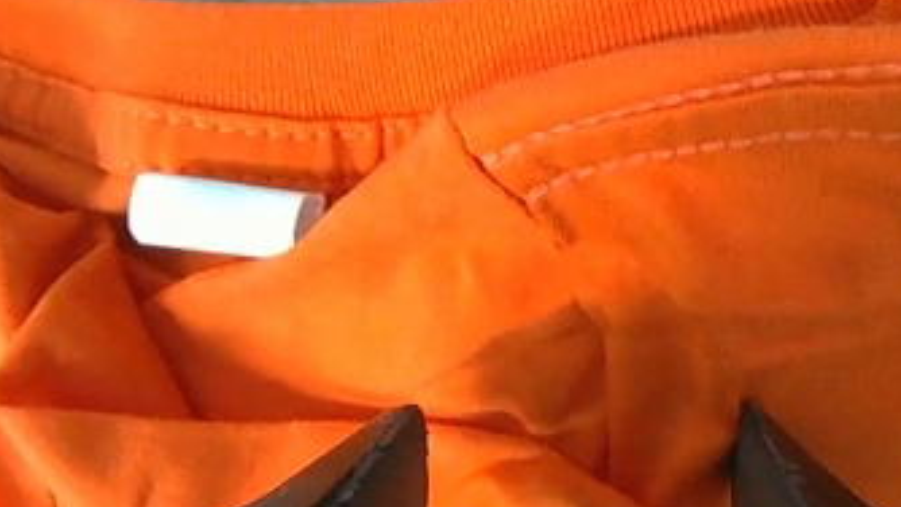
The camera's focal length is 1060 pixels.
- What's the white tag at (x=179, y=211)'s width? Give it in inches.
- approx. 0.4in
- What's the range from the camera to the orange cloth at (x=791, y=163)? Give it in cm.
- approx. 13.0cm
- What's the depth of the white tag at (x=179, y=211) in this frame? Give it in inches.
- approx. 6.5in
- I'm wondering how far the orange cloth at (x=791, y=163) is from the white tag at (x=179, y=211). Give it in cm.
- approx. 9.5cm
